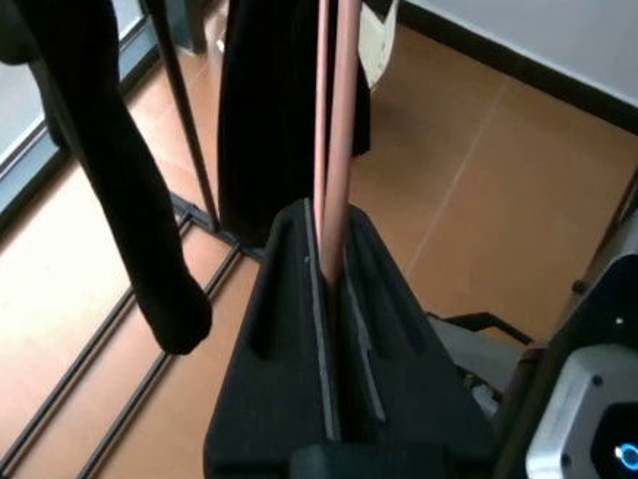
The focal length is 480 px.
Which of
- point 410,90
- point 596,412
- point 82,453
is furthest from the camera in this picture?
point 410,90

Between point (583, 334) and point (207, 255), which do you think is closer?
point (583, 334)

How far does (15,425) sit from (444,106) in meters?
1.397

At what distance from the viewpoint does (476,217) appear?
1.337m

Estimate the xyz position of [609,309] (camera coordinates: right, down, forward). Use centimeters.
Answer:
(22.6, 5.5, 38.8)

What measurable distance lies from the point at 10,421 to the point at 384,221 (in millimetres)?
1003

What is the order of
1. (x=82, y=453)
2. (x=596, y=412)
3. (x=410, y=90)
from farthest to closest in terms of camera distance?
(x=410, y=90) → (x=82, y=453) → (x=596, y=412)

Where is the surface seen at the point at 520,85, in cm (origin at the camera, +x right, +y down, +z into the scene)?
(62.4, -48.1, 152.9)

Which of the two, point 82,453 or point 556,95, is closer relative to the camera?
point 82,453

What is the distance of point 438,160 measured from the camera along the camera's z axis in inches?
54.72

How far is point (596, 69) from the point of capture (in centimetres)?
141.9

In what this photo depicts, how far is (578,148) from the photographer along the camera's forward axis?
1.466 metres

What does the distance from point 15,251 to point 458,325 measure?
1.061m

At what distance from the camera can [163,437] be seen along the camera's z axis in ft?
3.377

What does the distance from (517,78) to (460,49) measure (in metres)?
0.200

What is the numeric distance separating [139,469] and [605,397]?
959 mm

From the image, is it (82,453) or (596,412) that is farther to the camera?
(82,453)

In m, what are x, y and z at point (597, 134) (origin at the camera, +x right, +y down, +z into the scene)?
(0.837, -0.319, 1.493)

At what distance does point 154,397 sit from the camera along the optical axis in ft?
3.463

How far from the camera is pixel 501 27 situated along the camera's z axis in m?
1.437

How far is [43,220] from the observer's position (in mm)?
1170

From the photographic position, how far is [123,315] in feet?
3.637

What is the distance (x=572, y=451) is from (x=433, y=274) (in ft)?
3.090
